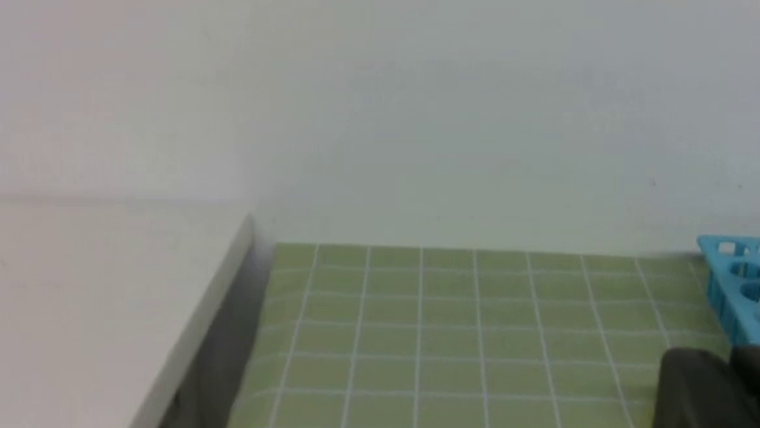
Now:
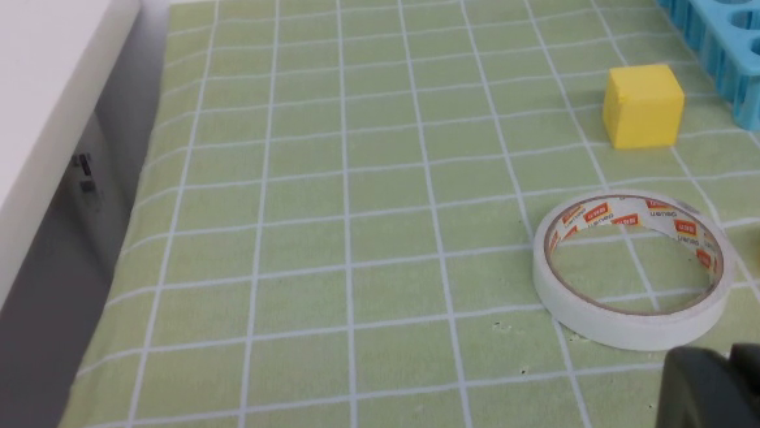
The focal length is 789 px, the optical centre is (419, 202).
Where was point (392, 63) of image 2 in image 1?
[464, 328]
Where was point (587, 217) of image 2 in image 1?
out of view
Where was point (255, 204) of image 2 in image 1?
out of view
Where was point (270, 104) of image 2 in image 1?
[354, 355]
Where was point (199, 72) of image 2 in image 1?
[295, 314]
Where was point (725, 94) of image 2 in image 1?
out of view
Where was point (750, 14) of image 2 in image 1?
out of view
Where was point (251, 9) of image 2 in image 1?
[345, 257]
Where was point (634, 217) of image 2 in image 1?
out of view
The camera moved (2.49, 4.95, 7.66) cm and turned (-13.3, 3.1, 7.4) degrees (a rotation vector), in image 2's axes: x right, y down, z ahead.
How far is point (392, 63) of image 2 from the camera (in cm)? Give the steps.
In image 1: (464, 328)
Lens distortion: small
With the camera's turn undone = (464, 328) rotated by (13.3, -3.1, -7.4) degrees = (425, 140)
Disparity in y = 140 − 63 = 77 px
Pixels from centre = 140 − 202 = -62 px
Depth = (focal length × move down − pixels from centre × move ahead) ÷ disparity = (789 × 4.95 − (-62) × 7.66) ÷ 77 = (3905.55 − (-474.92)) ÷ 77 = 4380.47 ÷ 77 = 56.9 cm
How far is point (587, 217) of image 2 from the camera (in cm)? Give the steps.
In image 1: out of view, so can't triangulate
Depth by eye ≈ 41.8 cm
